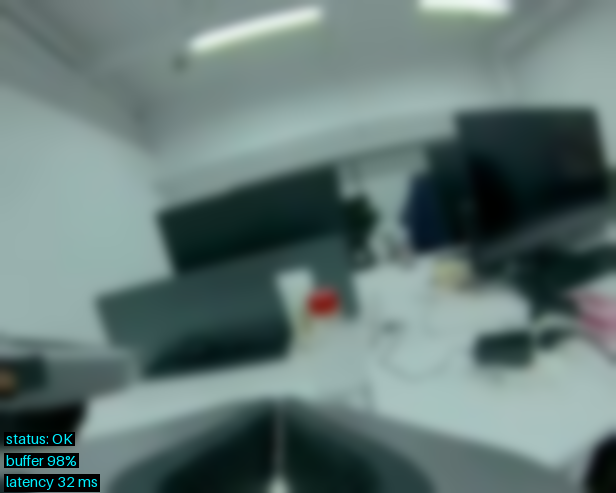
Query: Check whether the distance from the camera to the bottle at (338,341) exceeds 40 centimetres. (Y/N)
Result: N.
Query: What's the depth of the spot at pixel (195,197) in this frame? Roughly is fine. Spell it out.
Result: Three hundred twenty-eight centimetres.
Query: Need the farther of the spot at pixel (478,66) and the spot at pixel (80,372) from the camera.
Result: The spot at pixel (478,66).
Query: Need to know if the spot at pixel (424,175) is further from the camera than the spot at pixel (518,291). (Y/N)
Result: Y.
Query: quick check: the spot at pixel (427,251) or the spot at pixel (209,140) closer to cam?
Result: The spot at pixel (427,251).
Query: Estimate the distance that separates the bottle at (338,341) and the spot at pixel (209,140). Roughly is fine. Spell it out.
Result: Three hundred fifty-nine centimetres.
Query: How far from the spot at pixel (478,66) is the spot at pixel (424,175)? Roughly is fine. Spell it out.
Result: Three hundred thirty-two centimetres.
